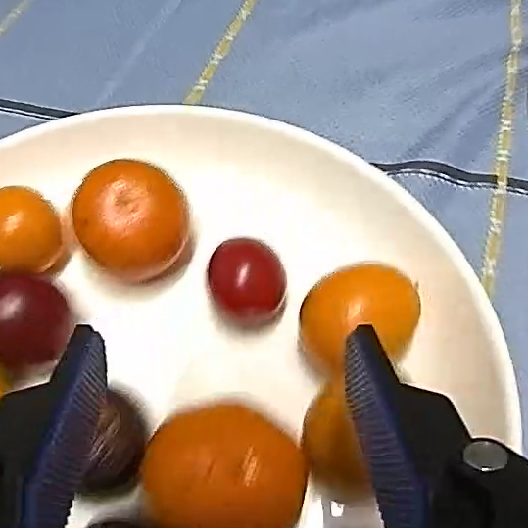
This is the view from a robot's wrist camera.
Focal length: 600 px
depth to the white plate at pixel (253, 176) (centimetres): 23.9
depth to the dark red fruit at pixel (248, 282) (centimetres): 19.9
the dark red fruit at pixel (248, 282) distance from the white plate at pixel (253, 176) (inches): 2.1
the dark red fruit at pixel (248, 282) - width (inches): 1.0
